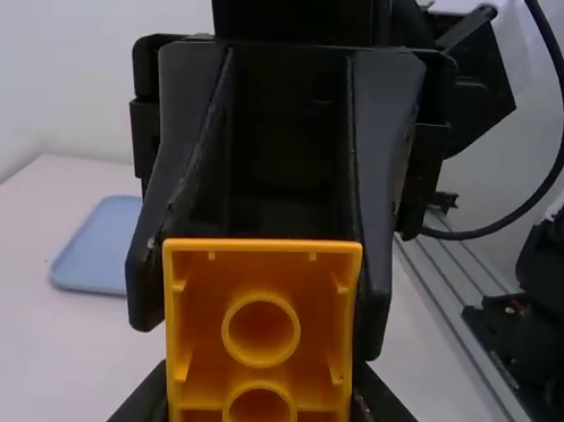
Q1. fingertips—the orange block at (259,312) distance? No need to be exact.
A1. It's 2 centimetres.

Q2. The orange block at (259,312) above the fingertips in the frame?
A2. Yes.

